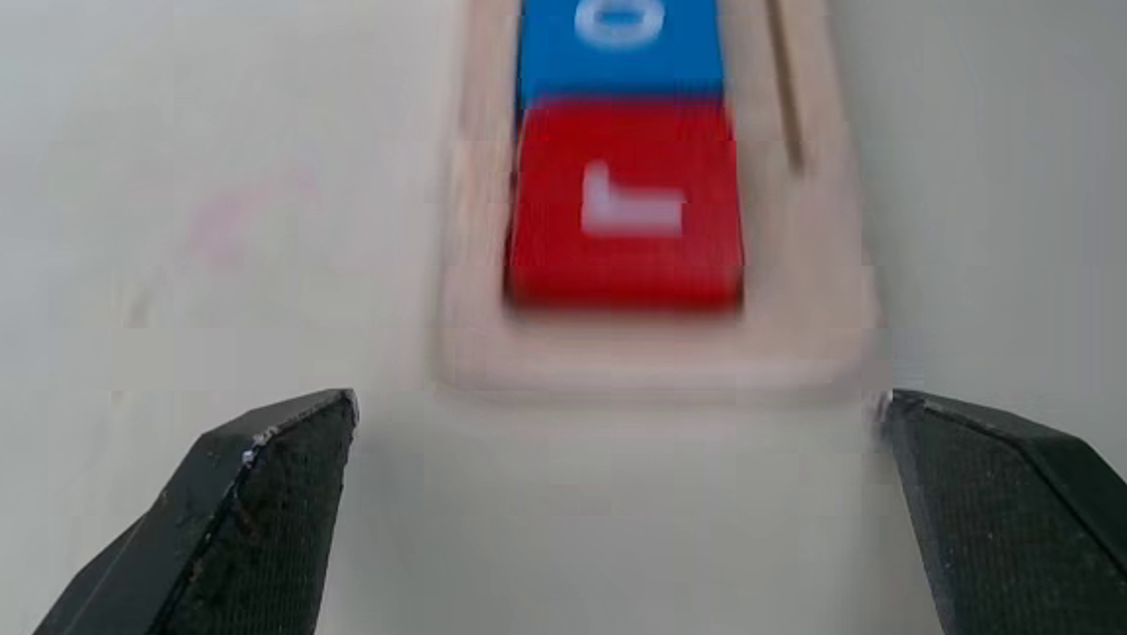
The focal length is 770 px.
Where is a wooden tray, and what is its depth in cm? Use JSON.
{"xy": [803, 331], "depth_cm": 10.0}
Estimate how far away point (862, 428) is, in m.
0.10
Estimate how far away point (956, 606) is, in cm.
8.2
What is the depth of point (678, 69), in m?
0.11
